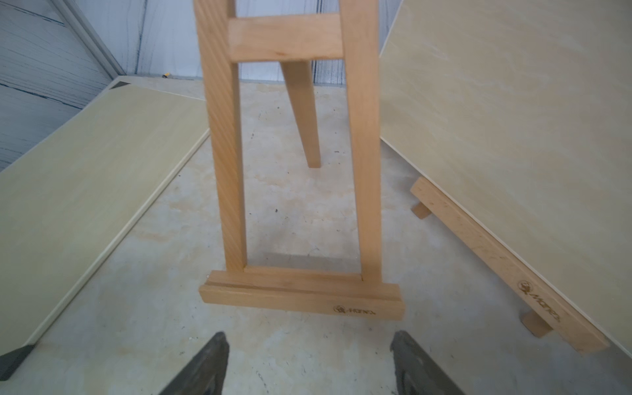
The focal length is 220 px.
**Question:** How far away from the viewer does the wooden easel @ (x=225, y=171) sit? Measure in m. Answer in JSON.
**Answer:** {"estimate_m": 0.166}

**Question:** what's the real distance point (x=398, y=195) to point (x=445, y=91)
Measure in m. Answer in JSON.
**Answer:** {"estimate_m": 0.127}

**Question:** Let me know whether point (x=78, y=111) is farther from the camera than 0.8 meters. Answer in JSON.
**Answer:** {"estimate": false}

**Question:** Does point (x=344, y=355) lie farther from the camera than point (x=398, y=195)? Answer in JSON.
**Answer:** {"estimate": false}

**Question:** Tell me the distance from the viewpoint to point (x=445, y=91). Measure in m. Answer in JSON.
**Answer:** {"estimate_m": 0.223}

**Question:** How far away from the viewer does point (x=264, y=374) sit? Measure in m. Answer in JSON.
**Answer:** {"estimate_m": 0.216}

**Question:** How far back from the lens is point (x=487, y=131)? Measure in m. Answer in JSON.
**Answer:** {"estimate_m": 0.205}

